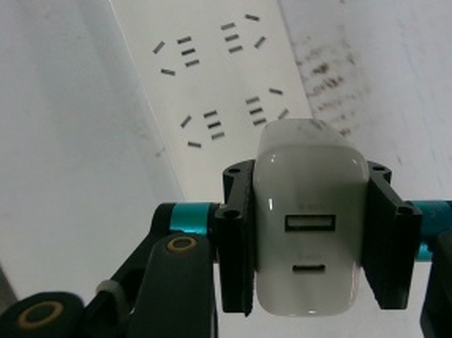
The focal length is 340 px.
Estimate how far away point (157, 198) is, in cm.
22.8
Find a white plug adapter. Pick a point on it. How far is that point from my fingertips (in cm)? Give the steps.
Where the fingertips would meet: at (296, 209), depth ≈ 11.2 cm
White plug adapter: at (310, 169), depth ≈ 9.3 cm
Ahead = object depth − fingertip depth = 9.3 − 11.2 = -1.9 cm
Right of the fingertips ≈ 0.2 cm
Down from the fingertips ≈ -1.2 cm
Distance = √(ahead² + right² + down²) = √((-1.9)² + 0.2² + (-1.2)²) = 2.3 cm
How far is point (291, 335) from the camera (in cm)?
25.4
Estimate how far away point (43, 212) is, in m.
0.221
